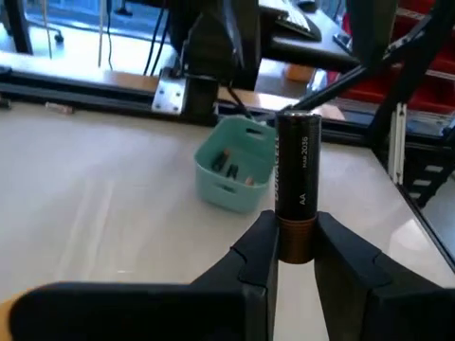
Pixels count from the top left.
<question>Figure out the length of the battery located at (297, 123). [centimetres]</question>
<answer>4.8 cm</answer>
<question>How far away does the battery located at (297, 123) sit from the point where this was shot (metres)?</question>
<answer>0.092 m</answer>
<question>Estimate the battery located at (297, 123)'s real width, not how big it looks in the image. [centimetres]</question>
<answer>1.3 cm</answer>
